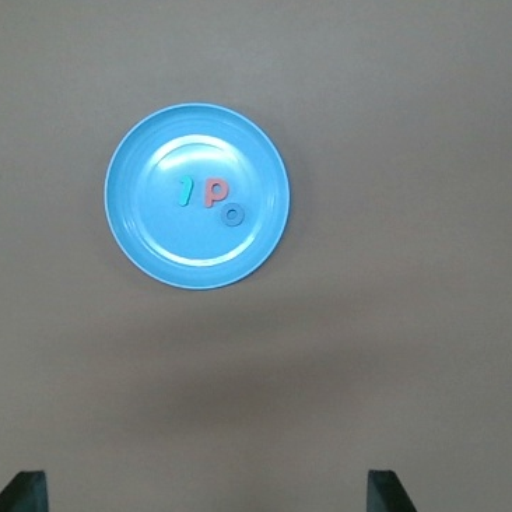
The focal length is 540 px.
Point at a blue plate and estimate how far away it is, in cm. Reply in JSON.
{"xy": [197, 183], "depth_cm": 59.5}
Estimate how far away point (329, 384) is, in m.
0.64
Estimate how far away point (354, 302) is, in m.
0.62
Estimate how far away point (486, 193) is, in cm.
60.4
